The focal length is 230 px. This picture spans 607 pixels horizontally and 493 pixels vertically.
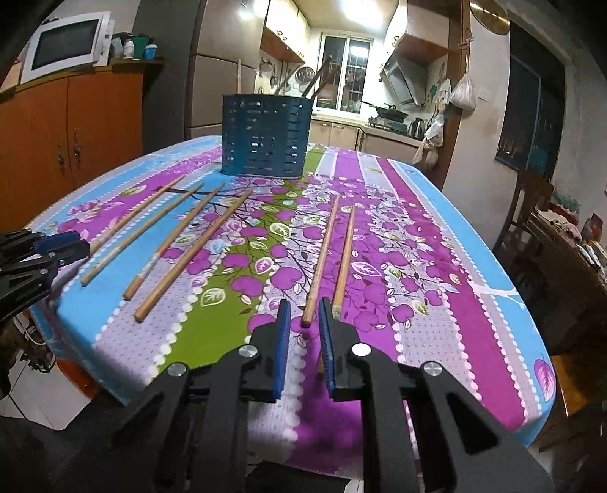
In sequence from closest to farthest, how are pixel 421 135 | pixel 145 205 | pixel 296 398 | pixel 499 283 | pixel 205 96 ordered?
pixel 296 398 < pixel 499 283 < pixel 145 205 < pixel 205 96 < pixel 421 135

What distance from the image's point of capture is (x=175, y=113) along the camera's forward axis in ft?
2.632

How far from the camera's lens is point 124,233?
0.199m

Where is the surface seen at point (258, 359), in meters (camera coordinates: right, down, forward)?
(-0.016, 0.038, 0.074)

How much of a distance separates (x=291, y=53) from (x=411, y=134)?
6.228ft

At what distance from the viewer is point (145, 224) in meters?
0.218

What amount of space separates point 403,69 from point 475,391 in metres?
2.517

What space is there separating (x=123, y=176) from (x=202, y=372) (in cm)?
48.1

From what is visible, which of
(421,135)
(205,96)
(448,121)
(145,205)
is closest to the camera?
(145,205)

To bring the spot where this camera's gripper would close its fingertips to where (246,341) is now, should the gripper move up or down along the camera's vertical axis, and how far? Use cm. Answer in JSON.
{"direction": "down", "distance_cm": 1.8}

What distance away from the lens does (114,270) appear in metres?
0.155

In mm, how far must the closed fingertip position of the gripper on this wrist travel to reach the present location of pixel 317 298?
39

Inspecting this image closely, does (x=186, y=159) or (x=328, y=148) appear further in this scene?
(x=328, y=148)

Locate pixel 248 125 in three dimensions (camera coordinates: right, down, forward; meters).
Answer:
(-0.089, -0.197, 0.321)

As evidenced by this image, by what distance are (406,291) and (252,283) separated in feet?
0.420

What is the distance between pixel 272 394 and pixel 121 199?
36.1 cm

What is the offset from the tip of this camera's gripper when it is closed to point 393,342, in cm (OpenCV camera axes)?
(5.8, 2.5, 1.1)

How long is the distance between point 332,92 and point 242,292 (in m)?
3.853

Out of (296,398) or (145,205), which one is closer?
(296,398)

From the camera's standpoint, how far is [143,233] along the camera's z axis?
8.10 inches

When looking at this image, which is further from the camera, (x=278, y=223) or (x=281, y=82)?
(x=281, y=82)

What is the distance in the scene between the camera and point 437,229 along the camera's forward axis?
29.6cm

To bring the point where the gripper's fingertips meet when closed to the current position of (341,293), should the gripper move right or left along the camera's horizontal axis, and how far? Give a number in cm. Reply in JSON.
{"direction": "right", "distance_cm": 2.5}

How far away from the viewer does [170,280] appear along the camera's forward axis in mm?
157

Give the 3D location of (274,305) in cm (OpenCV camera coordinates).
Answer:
(-2.1, 3.8, 15.7)

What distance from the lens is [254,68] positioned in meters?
1.061

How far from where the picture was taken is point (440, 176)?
1335 mm
